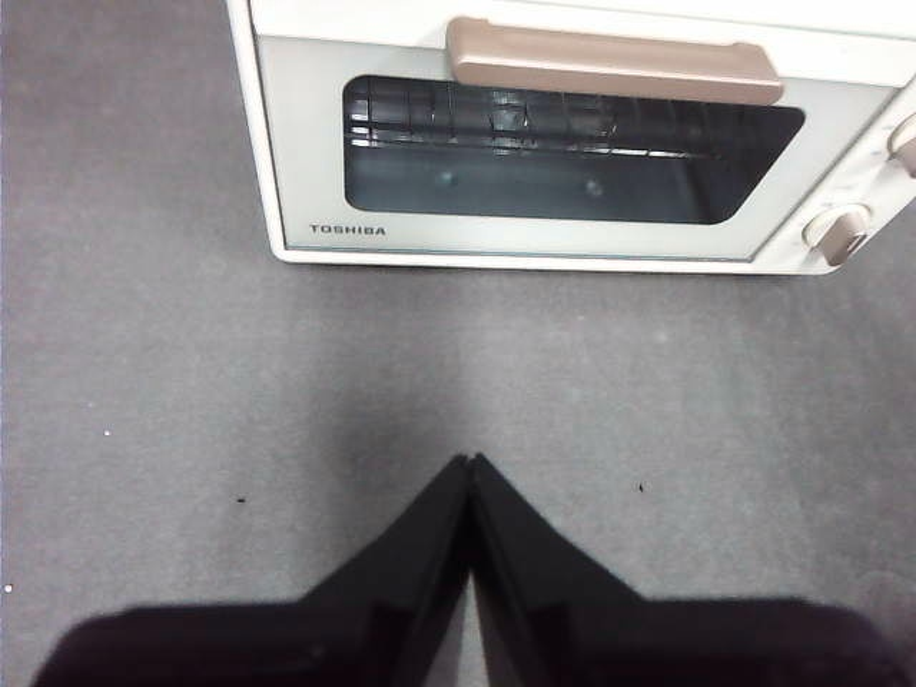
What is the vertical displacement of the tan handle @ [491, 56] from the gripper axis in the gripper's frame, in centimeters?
Roughly 8.7 cm up.

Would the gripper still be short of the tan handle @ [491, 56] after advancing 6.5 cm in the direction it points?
Yes.

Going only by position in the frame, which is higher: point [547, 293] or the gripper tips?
Point [547, 293] is higher in the frame.

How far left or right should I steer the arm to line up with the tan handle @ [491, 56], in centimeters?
Something like 0.8 cm right.

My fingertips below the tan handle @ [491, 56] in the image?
Yes.

